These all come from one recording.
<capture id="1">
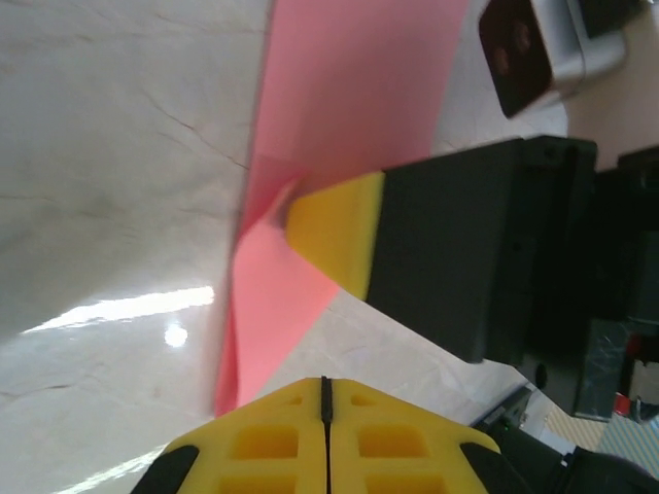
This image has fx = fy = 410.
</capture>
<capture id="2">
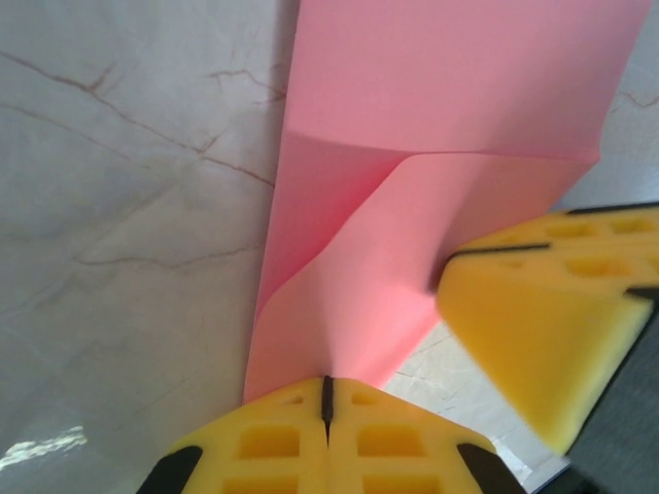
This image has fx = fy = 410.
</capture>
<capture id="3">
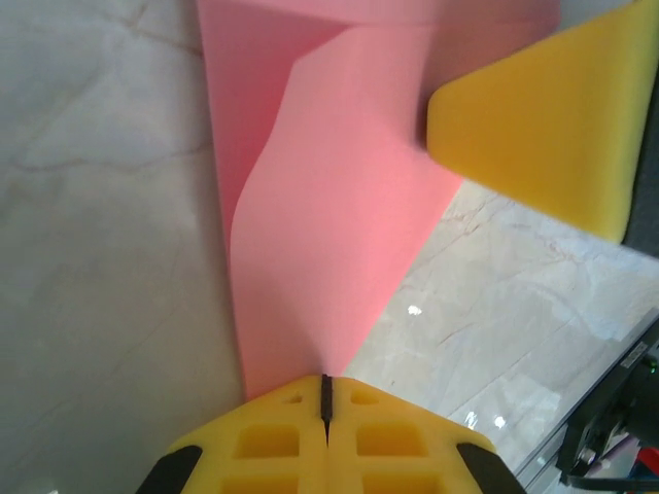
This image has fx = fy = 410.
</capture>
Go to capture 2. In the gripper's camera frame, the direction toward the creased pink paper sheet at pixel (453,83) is up.
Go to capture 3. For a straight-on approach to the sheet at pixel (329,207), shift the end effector 0.00 meters right and 0.05 meters up.
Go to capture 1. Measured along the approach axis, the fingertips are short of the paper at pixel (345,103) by 0.08 meters.
